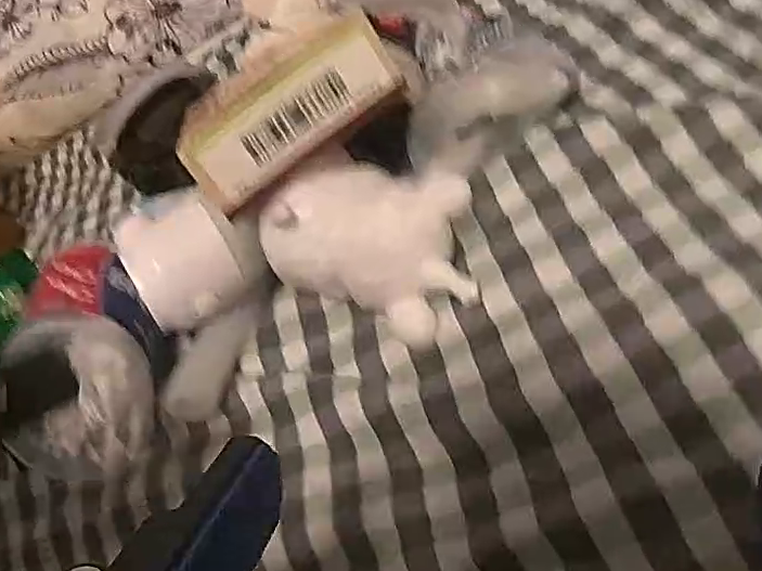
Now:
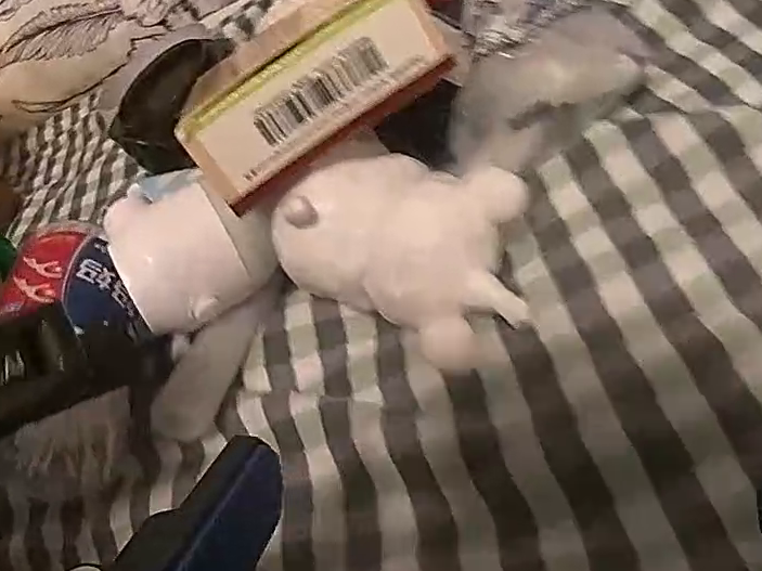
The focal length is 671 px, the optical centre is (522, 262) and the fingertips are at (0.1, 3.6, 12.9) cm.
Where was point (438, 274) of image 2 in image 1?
[401, 264]
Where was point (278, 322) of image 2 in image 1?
[268, 316]
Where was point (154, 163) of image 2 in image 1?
[149, 186]
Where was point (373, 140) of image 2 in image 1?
[342, 153]
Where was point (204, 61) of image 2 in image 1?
[190, 94]
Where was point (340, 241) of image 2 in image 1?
[319, 241]
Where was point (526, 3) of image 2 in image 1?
[466, 34]
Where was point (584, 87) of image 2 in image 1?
[520, 100]
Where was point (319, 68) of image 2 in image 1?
[293, 95]
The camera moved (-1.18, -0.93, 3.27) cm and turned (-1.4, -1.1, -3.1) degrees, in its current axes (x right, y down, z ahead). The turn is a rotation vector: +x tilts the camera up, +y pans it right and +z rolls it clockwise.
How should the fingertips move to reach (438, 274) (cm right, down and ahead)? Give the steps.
Match in image 1: (401, 264)
Lens distortion: small
Corrected for the turn = (401, 264) rotated by (1.4, 1.1, 3.1) degrees = (415, 241)
Disparity in y = 241 − 274 = -33 px
Pixels from centre = 241 − 262 = -21 px
Depth = (focal length × move down − pixels from centre × move ahead) ÷ disparity = (671 × (-0.93) − (-21) × 3.27) ÷ (-33) = (-624.03 − (-68.67)) ÷ (-33) = -555.36 ÷ (-33) = 16.8 cm
Right of the camera = (x − centre x) × depth ÷ focal length = (438 − 522) × 16.8 ÷ 671 = -2.1 cm
Down from the camera = (y − centre y) × depth ÷ focal length = (274 − 262) × 16.8 ÷ 671 = 0.3 cm
From the fingertips = (right, down, depth) − fingertips = (-2.1, 0.3, 16.8) − (0.1, 3.6, 12.9) = (-2.2, -3.3, 3.9) cm
Between the fingers? no
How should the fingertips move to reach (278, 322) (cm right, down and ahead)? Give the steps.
Match in image 1: (268, 316)
Lens distortion: small
Corrected for the turn = (268, 316) rotated by (1.4, 1.1, 3.1) degrees = (281, 286)
Disparity in y = 286 − 322 = -36 px
Pixels from centre = 286 − 262 = 24 px
Depth = (focal length × move down − pixels from centre × move ahead) ÷ disparity = (671 × (-0.93) − 24 × 3.27) ÷ (-36) = (-624.03 − 78.48) ÷ (-36) = -702.51 ÷ (-36) = 19.5 cm
Right of the camera ≈ -7.5 cm
Down from the camera ≈ 1.8 cm
From the fingertips = (right, down, depth) − fingertips = (-7.5, 1.8, 19.5) − (0.1, 3.6, 12.9) = (-7.6, -1.8, 6.6) cm
Between the fingers? no
